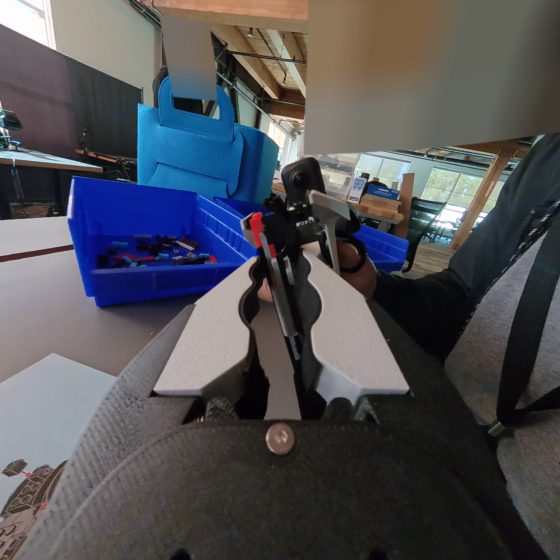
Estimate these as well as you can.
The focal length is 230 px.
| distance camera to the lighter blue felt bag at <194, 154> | 56.6cm. |
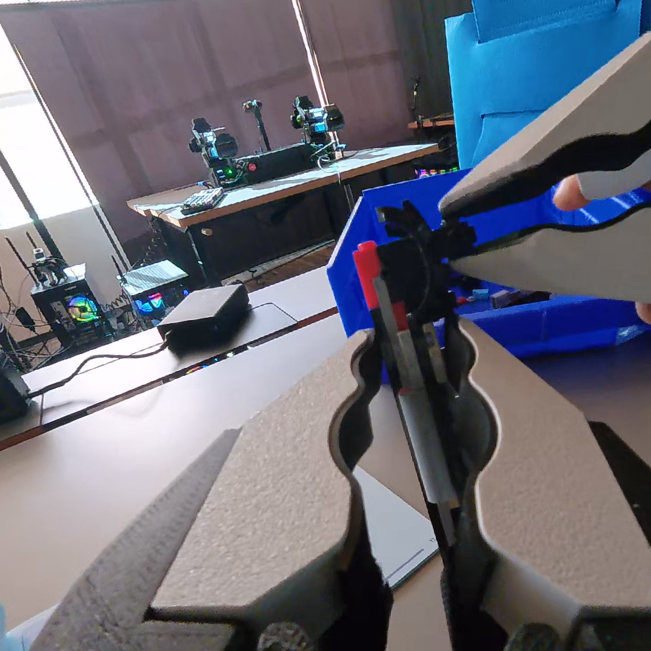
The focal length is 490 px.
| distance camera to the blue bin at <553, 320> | 32.1cm. |
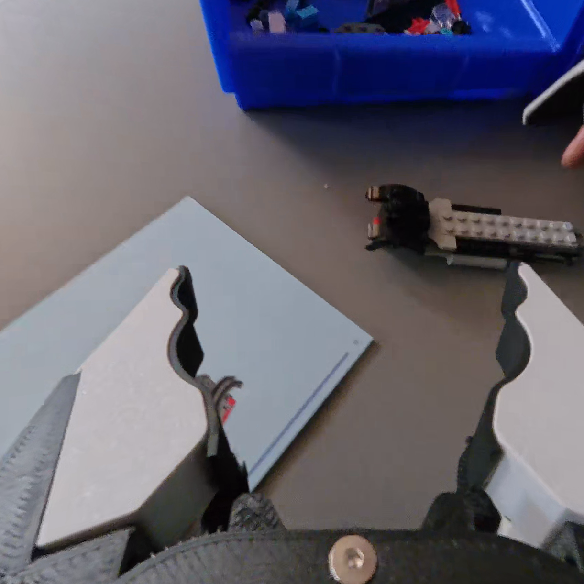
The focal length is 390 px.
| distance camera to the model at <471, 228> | 19.7cm. |
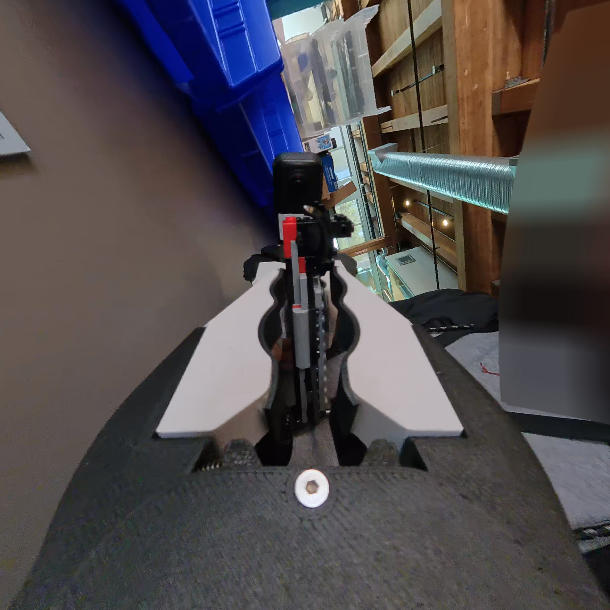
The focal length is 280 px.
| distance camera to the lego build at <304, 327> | 13.5cm. |
